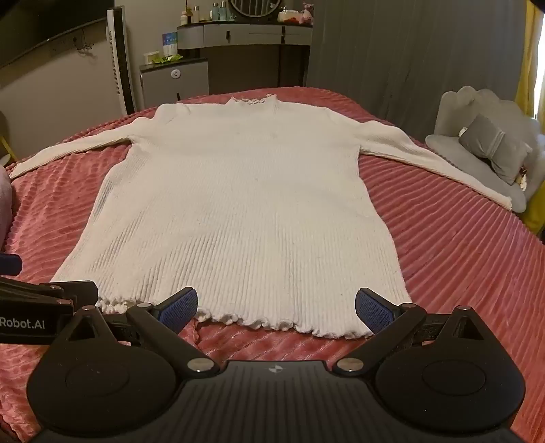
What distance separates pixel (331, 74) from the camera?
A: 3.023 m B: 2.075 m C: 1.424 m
C: 1.424 m
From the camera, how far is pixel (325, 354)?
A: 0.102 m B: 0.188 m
B: 0.188 m
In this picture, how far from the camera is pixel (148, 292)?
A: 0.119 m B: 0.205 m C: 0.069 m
B: 0.205 m
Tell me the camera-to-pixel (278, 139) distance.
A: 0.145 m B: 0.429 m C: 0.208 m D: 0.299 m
B: 0.429 m
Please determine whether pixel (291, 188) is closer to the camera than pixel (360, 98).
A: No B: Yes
B: Yes
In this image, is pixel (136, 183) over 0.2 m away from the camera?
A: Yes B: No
A: Yes
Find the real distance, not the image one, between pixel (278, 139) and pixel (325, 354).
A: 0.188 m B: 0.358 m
B: 0.358 m
